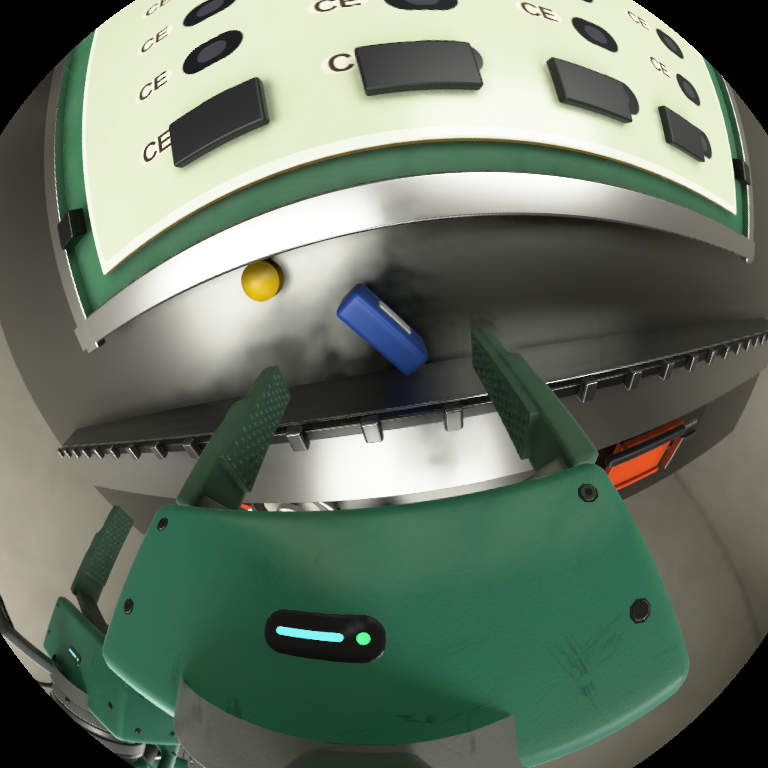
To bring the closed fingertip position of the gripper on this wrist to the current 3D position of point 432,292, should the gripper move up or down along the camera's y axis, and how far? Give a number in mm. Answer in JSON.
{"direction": "up", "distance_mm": 51}

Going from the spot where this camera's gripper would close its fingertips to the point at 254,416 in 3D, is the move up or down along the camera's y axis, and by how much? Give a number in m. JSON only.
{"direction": "down", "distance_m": 0.024}

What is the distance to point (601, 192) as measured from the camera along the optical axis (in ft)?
0.327

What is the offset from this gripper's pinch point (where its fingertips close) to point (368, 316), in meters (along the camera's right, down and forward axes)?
(-0.004, -0.028, 0.006)

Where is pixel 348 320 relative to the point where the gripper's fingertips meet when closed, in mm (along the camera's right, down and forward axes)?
(-15, -26, 7)

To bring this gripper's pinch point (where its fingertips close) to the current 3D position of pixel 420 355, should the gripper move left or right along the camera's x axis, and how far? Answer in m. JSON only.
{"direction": "right", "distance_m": 0.027}

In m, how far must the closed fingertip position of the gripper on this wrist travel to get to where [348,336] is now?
0.056

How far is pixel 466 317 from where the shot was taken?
185mm

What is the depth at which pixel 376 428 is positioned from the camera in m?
0.151

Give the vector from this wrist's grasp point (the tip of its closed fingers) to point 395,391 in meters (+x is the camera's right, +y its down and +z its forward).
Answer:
(0.013, 0.015, 0.034)

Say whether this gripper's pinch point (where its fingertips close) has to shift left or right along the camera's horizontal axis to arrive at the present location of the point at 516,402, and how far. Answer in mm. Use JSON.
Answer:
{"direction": "right", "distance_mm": 50}

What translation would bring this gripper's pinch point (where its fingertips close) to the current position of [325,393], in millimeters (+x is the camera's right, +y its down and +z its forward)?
(-37, 17, 48)

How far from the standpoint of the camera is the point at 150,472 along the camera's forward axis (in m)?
0.212

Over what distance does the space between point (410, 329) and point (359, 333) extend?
0.128 feet

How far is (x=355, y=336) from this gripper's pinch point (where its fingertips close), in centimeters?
5.4

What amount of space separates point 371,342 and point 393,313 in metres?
0.025

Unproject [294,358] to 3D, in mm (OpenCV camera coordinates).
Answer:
(-68, -19, 201)

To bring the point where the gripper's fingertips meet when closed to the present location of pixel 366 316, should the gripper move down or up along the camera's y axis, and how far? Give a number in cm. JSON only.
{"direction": "up", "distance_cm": 2.8}

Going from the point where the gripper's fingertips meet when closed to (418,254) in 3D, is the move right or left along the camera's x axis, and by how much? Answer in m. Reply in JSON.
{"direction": "right", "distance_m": 0.027}

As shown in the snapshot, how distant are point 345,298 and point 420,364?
0.061m
